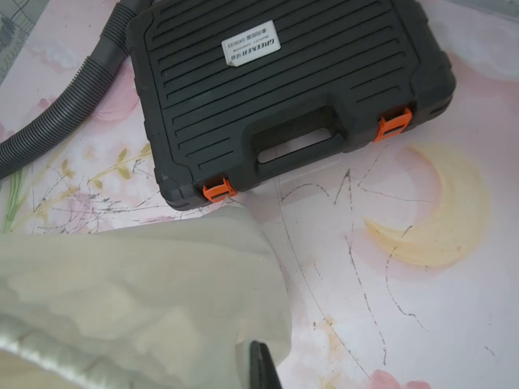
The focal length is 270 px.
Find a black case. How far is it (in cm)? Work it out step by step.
Position in the image: (360, 66)
Edges: (144, 116), (423, 11)
Apparent size = √((423 - 144)² + (116 - 11)²) = 298 px
Real size ≈ 35.6 cm
Depth = focal length · real size / apparent size = 270 · 35.6 / 298 = 32.3 cm
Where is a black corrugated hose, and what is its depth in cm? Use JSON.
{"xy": [71, 109], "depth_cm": 43.4}
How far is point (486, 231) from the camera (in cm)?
32.6
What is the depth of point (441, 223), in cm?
33.7
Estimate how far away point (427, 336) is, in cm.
32.3
